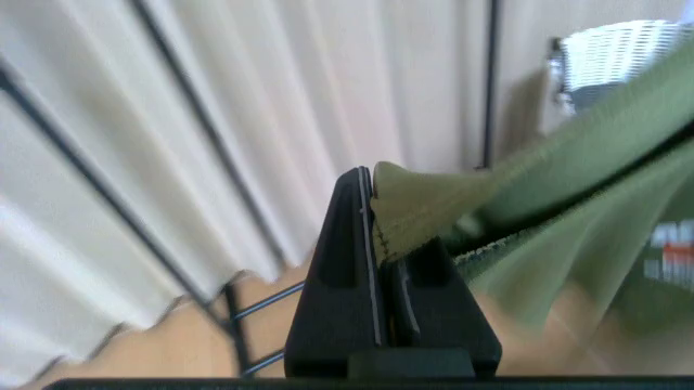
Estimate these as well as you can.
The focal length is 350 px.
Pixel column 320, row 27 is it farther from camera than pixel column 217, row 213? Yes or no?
No
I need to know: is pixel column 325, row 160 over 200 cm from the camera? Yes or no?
No
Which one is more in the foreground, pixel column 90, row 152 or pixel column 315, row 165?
Pixel column 90, row 152
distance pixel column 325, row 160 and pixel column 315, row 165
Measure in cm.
3.3 cm
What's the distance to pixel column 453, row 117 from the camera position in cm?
100.8 cm
